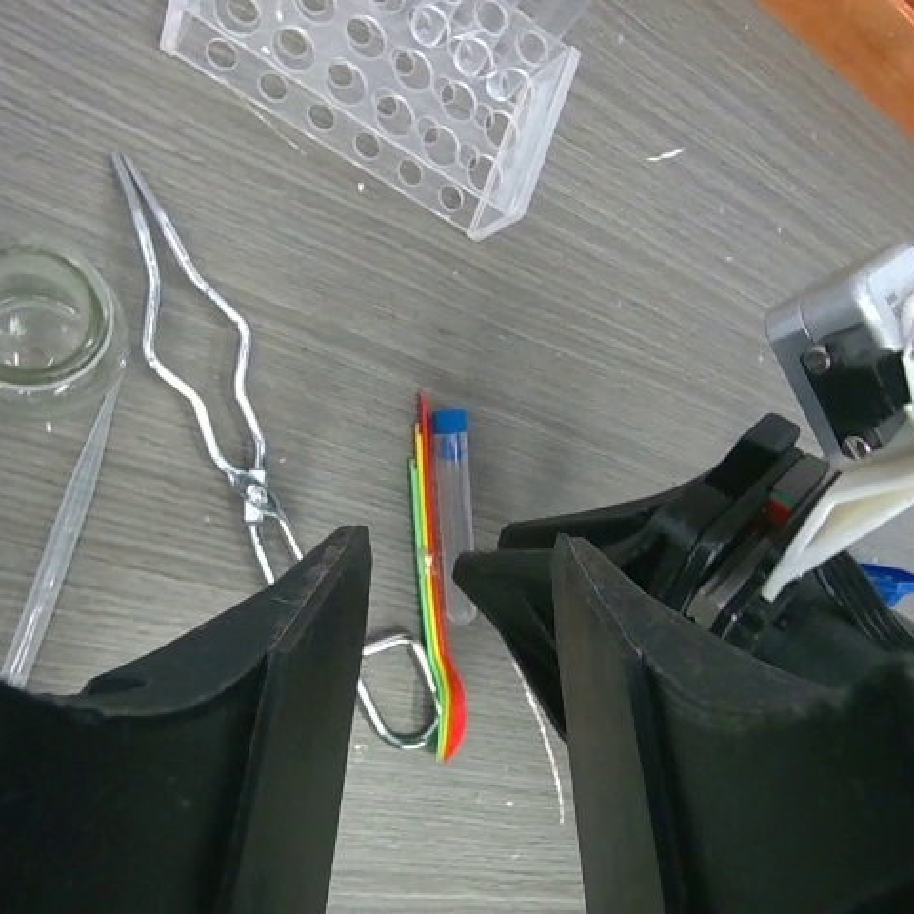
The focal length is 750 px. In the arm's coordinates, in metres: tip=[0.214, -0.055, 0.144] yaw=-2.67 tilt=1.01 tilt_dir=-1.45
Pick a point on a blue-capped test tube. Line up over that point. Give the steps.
Blue-capped test tube: pixel (450, 423)
Going straight down, the gripper lands at: (281, 517)
Offset right in the image ≈ 0.062 m
Offset up in the image ≈ 0.037 m
Image right, in the arm's axes = (cos(yaw), sin(yaw)) = (cos(-2.67), sin(-2.67)) = (-0.891, -0.454)
Image up, in the arm's axes = (-sin(yaw), cos(yaw)) = (0.454, -0.891)
Move = offset right × image right + offset up × image up = 0.062 × (-0.891, -0.454) + 0.037 × (0.454, -0.891) = (-0.038, -0.061) m
Target = tip + move = (0.214, -0.055) + (-0.038, -0.061) = (0.176, -0.116) m
Distance to move = √((-0.038)² + (-0.061)²) = 0.072 m
Lined up before moving (within 0.02 m)? 0.072 ≥ 0.02, so no
